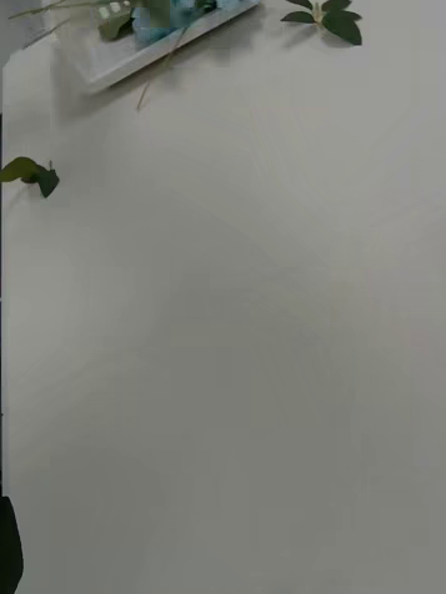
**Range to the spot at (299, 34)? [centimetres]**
71.2 centimetres

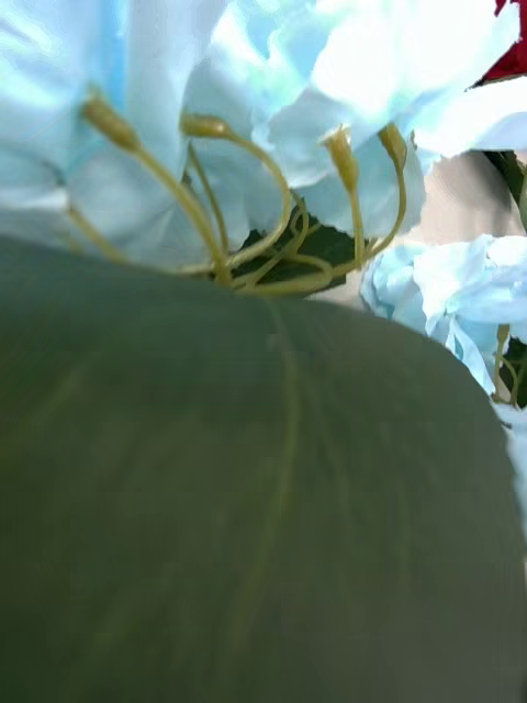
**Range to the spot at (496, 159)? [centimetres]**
24.6 centimetres

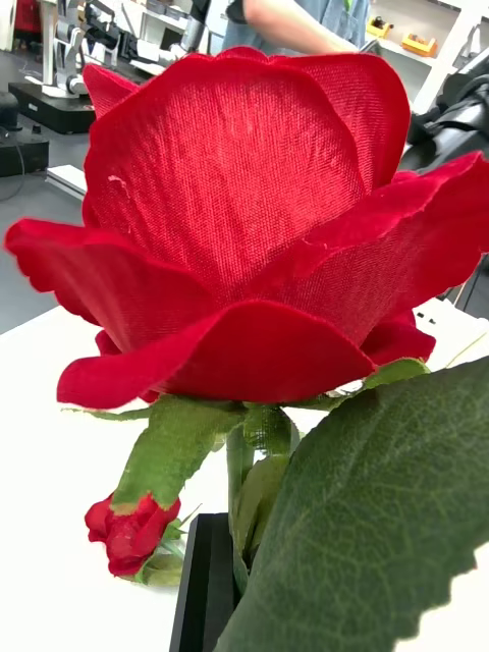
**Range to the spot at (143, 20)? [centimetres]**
540.9 centimetres

